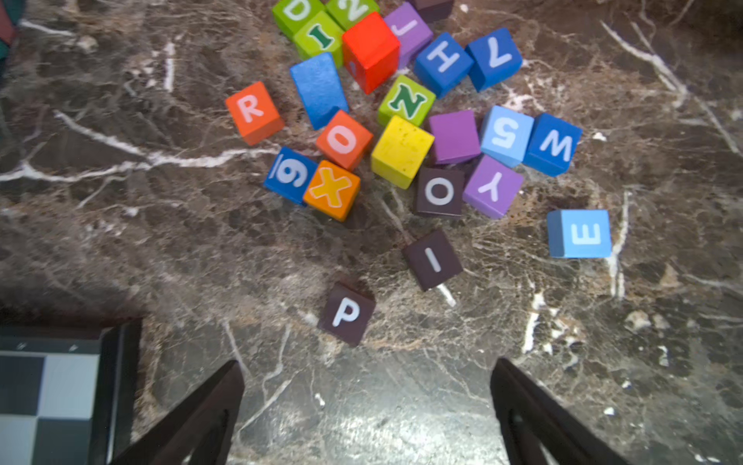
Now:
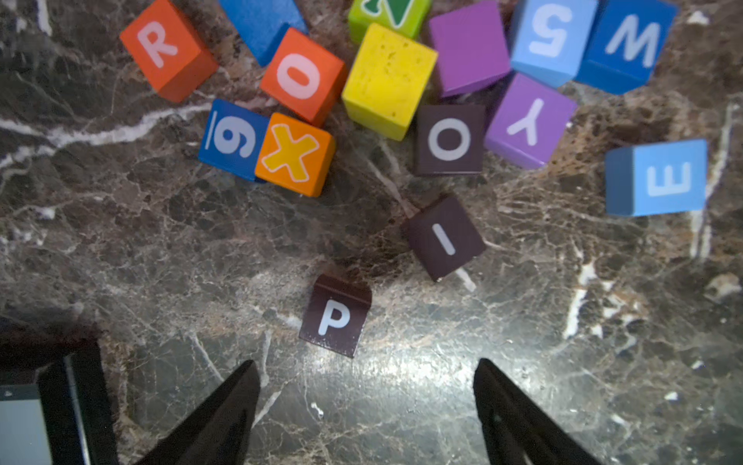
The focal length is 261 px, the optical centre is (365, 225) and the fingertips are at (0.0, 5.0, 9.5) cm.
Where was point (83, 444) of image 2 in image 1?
[113, 414]
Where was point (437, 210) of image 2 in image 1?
[429, 238]
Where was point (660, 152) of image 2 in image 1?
[578, 215]
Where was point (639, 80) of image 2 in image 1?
[562, 168]
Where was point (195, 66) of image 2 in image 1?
[271, 124]
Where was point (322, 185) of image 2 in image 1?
[348, 213]
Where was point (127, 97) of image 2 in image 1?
[214, 138]
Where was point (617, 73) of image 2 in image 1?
[548, 162]
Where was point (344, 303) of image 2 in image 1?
[355, 301]
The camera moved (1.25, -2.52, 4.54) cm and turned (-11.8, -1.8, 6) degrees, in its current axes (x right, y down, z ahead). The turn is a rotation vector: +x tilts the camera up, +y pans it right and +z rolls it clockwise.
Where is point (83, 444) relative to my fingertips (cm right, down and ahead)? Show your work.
Match in image 1: (113, 414)
Lens distortion: small
Corrected for the turn = (113, 414) rotated by (11.8, 1.8, -6) degrees = (172, 359)
Shift in x = 172 - 83 = 89 px
Pixels from centre = 172 - 365 = -193 px
Depth = (focal length * move right - pixels from centre * move ahead) / shift = (261 * 1.25 - (-193) * 4.54) / 89 = (326.25 - (-876.22)) / 89 = 1202.47 / 89 = 13.5 cm
Right of the camera ≈ -14.6 cm
Down from the camera ≈ 10.7 cm
From the fingertips = (right, down, depth) - fingertips = (-14.6, 10.7, 13.5) - (0.0, 5.0, 9.5) = (-14.6, 5.7, 4.0) cm
Would closing now pinch that exact spot? no
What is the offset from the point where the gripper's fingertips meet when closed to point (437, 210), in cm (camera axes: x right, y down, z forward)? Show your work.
Match in image 1: (429, 238)
Lens distortion: small
Corrected for the turn = (429, 238) rotated by (11.8, 1.8, -6) degrees = (437, 176)
Shift in y = 176 - 210 = -34 px
Pixels from centre = 176 - 225 = -49 px
Depth = (focal length * move down - pixels from centre * move ahead) / shift = (261 * (-2.52) - (-49) * 4.54) / (-34) = (-657.72 - (-222.46)) / (-34) = -435.26 / (-34) = 12.8 cm
Right of the camera = (x - centre x) * depth / focal length = (437 - 365) * 12.8 / 261 = 3.5 cm
Down from the camera = (y - centre y) * depth / focal length = (210 - 225) * 12.8 / 261 = -0.7 cm
From the fingertips = (right, down, depth) - fingertips = (3.5, -0.7, 12.8) - (0.0, 5.0, 9.5) = (3.5, -5.7, 3.3) cm
Would closing now pinch that exact spot? no
